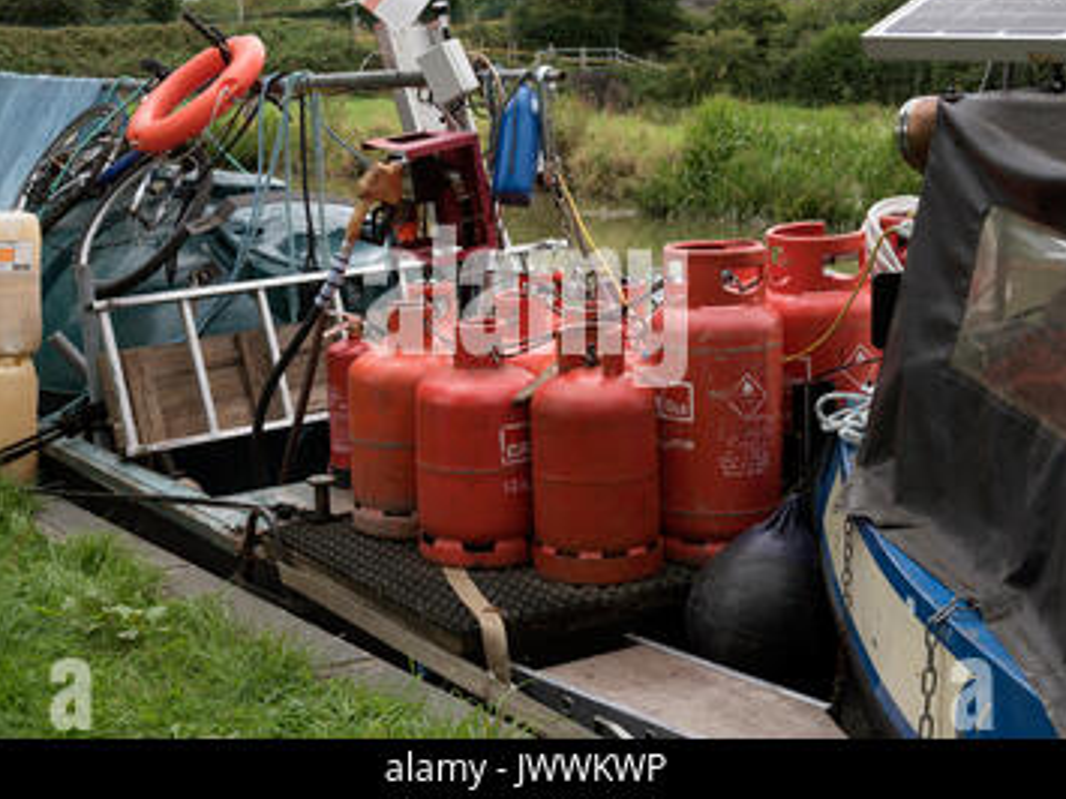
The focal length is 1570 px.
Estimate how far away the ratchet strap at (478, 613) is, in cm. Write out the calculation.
Endpoints: (454, 567), (507, 683)
Real span ≈ 42.6 cm
Span in the image = √((507 − 454)² + (683 − 567)²) = 128 px
Depth = focal length × real span ÷ span in the image = 1570 × 42.6 ÷ 128 = 522.5 cm
